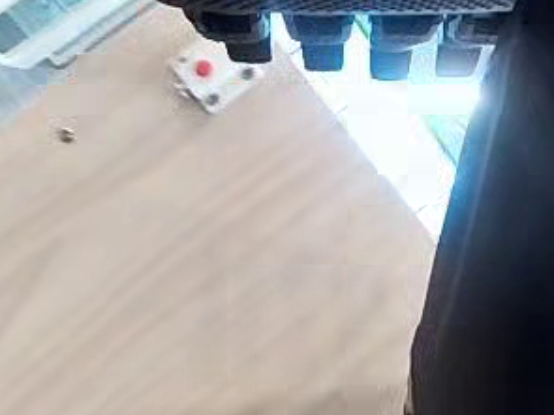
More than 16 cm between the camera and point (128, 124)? yes
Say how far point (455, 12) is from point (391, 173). 22.5 cm
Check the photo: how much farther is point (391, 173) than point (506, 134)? 24.2 cm
